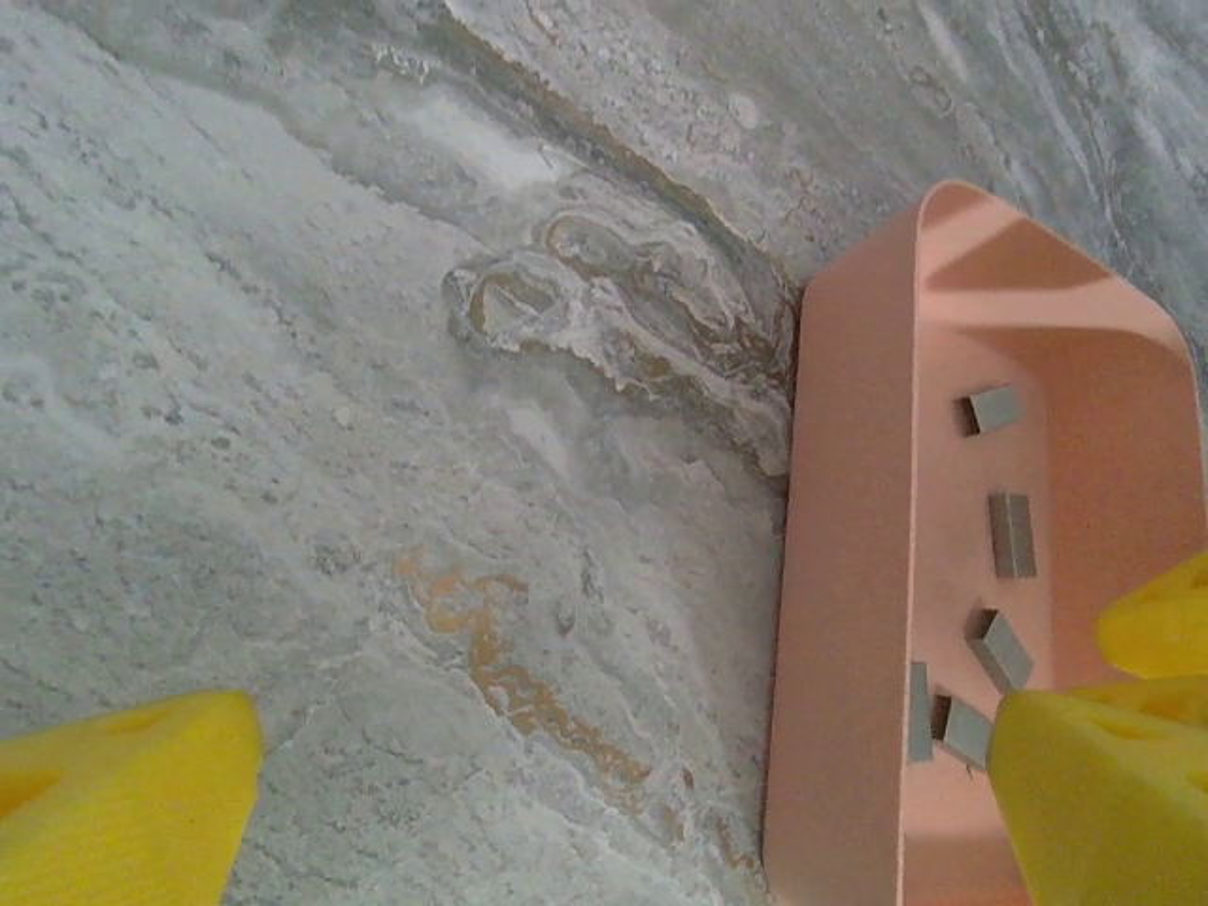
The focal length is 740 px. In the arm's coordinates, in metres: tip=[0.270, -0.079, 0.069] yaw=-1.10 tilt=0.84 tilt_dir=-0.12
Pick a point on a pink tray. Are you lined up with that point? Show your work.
Pink tray: pixel (963, 301)
Going straight down, the gripper lands at: (466, 694)
Error right in the picture ≈ 0.144 m
Error up in the picture ≈ 0.107 m
Picture right, in the arm's axes = (cos(yaw), sin(yaw)) = (cos(-1.10), sin(-1.10)) = (0.454, -0.891)
Picture up, in the arm's axes = (-sin(yaw), cos(yaw)) = (0.891, 0.454)
Move = error right * picture right + error up * picture up = 0.144 * (0.454, -0.891) + 0.107 * (0.891, 0.454) = (0.161, -0.080) m
New position = tip + move = (0.270, -0.079) + (0.161, -0.080) = (0.431, -0.159) m
Distance to move = sqrt(0.161^2 + (-0.080)^2) = 0.180 m
Lined up (within 0.02 m)? 0.180 >= 0.02, so no
